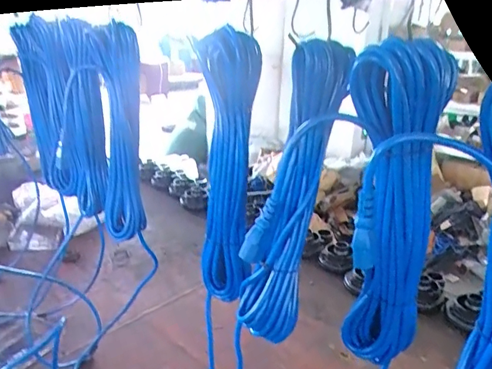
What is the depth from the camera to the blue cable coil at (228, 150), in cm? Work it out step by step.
Edge pixels: (228, 25), (233, 300)
Actual span across the view ≈ 35.4 cm
Span in pixels = sqrt((233 - 228)^2 + (300 - 25)^2) = 275 px
Focal length ≈ 460 px
Depth = focal length * actual span / span in pixels = 460 * 35.4 / 275 = 59.2 cm
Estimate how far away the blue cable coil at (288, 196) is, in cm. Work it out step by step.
Edge pixels: (324, 39), (257, 335)
Actual span across the view ≈ 34.5 cm
Span in pixels = sqrt((324 - 257)^2 + (335 - 39)^2) = 303 px
Depth = focal length * actual span / span in pixels = 460 * 34.5 / 303 = 52.4 cm
